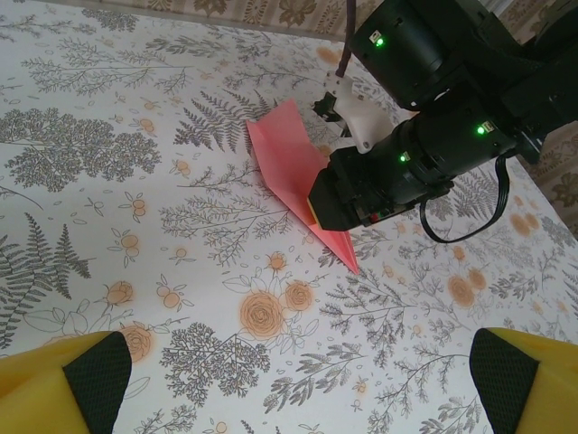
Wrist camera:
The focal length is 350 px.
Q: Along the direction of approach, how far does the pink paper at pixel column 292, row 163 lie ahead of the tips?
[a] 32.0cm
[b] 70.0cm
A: a
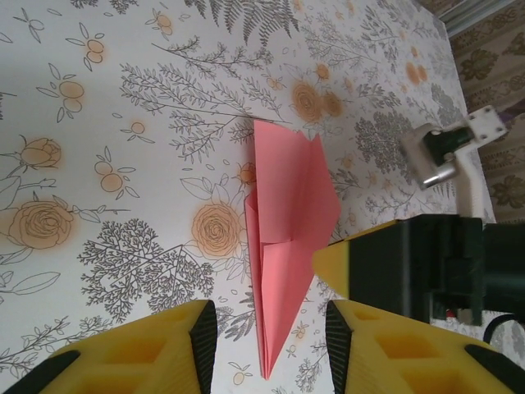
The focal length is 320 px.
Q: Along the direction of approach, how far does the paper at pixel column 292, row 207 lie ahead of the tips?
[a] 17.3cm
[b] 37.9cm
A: a
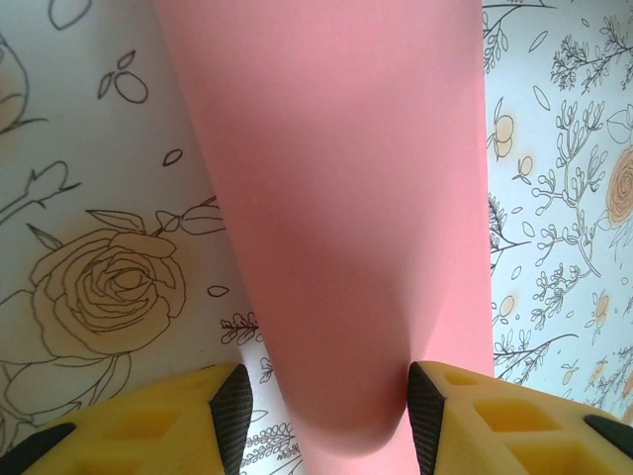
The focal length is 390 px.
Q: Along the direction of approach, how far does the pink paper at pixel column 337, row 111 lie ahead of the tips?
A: 1.6cm
